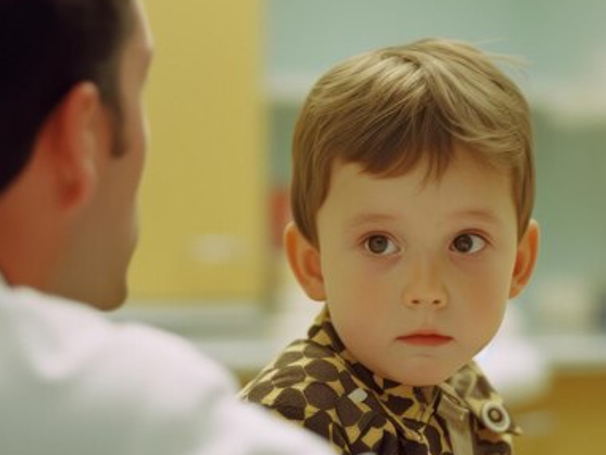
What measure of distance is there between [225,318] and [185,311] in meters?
0.07

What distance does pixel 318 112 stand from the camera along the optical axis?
693mm

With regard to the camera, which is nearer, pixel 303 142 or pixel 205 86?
pixel 303 142

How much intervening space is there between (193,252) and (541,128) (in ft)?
3.09

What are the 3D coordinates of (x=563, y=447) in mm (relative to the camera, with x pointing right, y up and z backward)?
(200, -169, -996)

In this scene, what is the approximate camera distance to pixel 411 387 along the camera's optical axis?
69 cm

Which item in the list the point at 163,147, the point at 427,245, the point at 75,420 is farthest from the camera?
the point at 163,147

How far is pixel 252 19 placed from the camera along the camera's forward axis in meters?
2.14

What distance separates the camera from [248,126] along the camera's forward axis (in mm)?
2132

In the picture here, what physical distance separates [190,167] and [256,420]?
167 centimetres

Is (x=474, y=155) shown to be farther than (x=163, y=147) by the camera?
No

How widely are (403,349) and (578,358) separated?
1.29 meters

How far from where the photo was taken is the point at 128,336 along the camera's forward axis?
44 cm

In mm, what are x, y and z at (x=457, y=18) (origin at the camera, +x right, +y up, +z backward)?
(323, 438, -2731)

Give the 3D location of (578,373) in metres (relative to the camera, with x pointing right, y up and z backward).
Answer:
(0.41, -0.21, -1.91)

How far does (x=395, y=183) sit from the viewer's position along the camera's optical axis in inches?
25.9

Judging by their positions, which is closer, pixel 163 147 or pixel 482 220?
pixel 482 220

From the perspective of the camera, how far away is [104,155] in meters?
0.49

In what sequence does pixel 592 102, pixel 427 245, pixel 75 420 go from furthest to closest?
pixel 592 102 > pixel 427 245 > pixel 75 420

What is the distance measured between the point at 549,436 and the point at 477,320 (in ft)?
1.22

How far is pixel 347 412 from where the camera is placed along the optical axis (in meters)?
0.66

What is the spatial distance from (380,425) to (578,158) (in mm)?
2127

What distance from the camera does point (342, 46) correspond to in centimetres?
261
